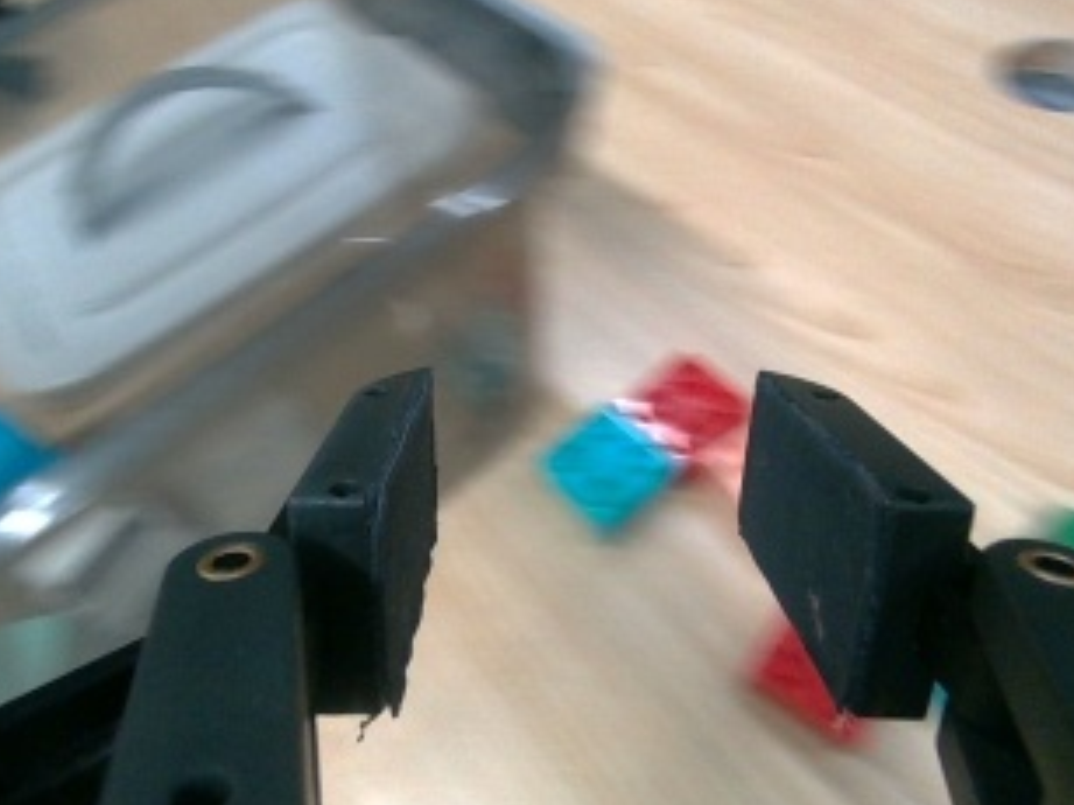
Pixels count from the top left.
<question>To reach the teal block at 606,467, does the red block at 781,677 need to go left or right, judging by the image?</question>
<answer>left</answer>
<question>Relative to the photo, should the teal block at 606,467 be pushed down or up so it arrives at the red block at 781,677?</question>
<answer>down</answer>
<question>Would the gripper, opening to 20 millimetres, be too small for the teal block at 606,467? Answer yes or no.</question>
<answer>yes</answer>
